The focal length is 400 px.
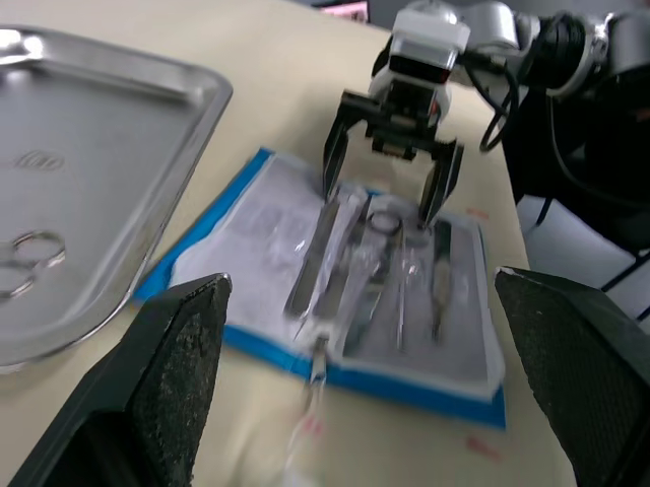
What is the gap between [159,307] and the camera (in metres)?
0.073

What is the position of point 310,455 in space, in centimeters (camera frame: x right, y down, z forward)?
(-0.7, 8.8, 16.7)

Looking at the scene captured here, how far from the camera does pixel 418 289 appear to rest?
238mm

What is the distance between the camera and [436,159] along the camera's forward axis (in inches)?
11.87

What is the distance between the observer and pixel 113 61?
1.207ft

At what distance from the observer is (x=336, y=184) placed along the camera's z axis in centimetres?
30.5

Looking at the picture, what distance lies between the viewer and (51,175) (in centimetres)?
26.1

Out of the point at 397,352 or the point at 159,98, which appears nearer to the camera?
the point at 397,352

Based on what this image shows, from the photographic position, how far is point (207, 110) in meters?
0.338

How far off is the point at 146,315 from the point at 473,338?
19.3 cm

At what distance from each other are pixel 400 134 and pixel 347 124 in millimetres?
41

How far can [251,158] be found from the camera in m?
0.318

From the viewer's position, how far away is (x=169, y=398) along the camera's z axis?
6.4 cm

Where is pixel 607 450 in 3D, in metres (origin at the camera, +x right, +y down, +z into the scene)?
(0.044, 0.032, 0.062)

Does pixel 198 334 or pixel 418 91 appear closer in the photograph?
pixel 198 334

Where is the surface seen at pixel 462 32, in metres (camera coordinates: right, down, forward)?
(0.087, -0.135, 0.258)

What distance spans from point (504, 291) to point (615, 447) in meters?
0.042

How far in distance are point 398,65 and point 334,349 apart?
195mm

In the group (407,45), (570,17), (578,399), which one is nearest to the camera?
(578,399)

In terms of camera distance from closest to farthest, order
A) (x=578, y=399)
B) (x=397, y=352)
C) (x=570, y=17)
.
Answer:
(x=578, y=399), (x=397, y=352), (x=570, y=17)

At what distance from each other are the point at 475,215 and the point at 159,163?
0.801 feet

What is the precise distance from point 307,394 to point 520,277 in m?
0.122

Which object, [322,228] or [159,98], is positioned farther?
[159,98]
